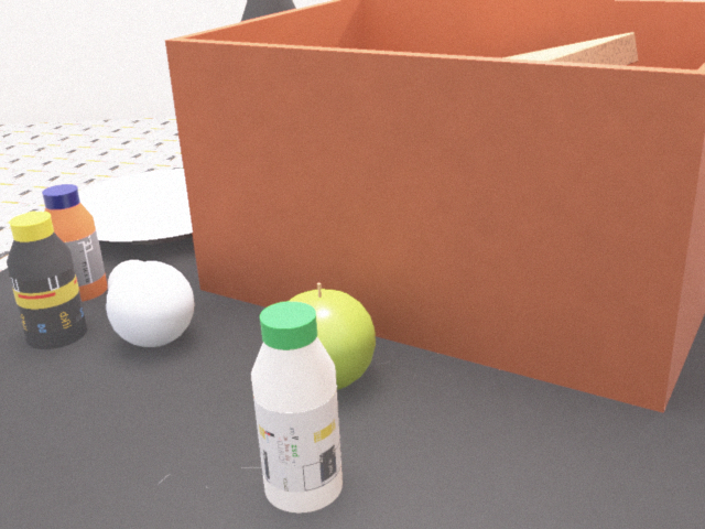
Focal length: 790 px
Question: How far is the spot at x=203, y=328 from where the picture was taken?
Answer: around 0.646 meters

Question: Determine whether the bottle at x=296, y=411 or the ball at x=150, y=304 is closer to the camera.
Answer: the bottle

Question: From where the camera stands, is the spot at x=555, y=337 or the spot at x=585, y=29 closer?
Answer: the spot at x=555, y=337

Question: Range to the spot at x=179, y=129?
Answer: around 0.647 meters

